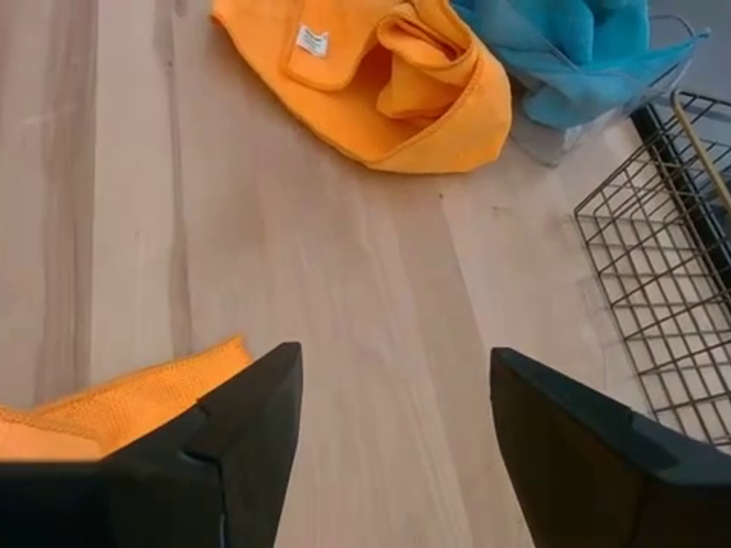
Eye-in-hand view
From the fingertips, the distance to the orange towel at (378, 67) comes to 31 centimetres.
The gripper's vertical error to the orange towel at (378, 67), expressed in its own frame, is 7 centimetres up.
